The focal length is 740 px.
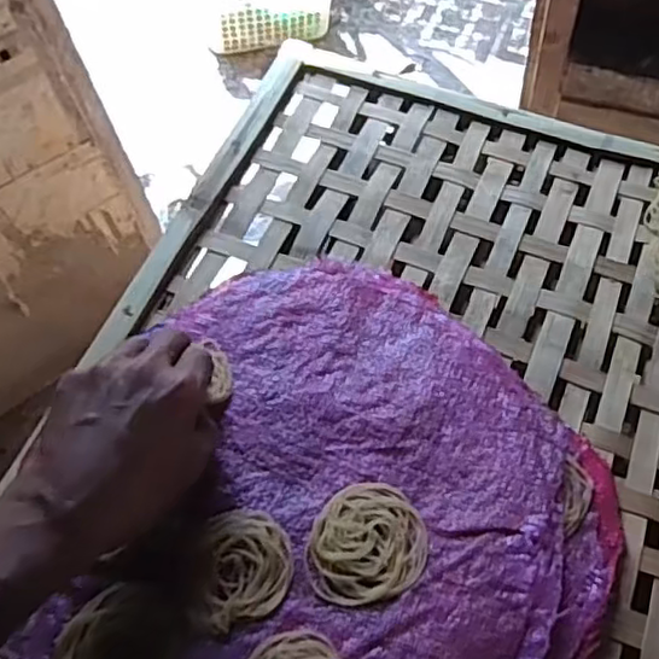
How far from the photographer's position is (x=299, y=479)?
1.575ft

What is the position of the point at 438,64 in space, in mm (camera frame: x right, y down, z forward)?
(317, -745, 2087)

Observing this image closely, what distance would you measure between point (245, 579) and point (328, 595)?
0.164 ft

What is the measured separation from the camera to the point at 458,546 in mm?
449

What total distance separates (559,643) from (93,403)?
299 millimetres

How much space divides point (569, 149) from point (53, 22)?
0.87m

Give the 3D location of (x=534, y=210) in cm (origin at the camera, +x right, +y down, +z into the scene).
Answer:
(17.7, -10.2, 61.9)

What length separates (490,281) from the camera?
1.930 feet

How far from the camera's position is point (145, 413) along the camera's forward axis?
41.9 centimetres

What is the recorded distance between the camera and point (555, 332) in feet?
1.83

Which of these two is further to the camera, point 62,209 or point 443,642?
point 62,209

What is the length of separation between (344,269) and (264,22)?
5.465ft

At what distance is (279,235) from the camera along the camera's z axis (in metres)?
0.62

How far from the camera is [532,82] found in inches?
37.88

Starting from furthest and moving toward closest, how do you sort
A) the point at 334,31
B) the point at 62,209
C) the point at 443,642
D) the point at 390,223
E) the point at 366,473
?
the point at 334,31, the point at 62,209, the point at 390,223, the point at 366,473, the point at 443,642

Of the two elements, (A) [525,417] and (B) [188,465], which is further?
(A) [525,417]

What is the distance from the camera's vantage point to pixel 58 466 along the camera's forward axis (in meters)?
0.41

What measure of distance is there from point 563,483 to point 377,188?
301mm

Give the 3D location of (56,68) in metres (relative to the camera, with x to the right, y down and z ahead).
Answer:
(-0.398, -0.389, 1.193)

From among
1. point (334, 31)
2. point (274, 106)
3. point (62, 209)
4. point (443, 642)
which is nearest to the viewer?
point (443, 642)

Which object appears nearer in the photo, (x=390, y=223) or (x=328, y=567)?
(x=328, y=567)

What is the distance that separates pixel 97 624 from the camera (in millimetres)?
441
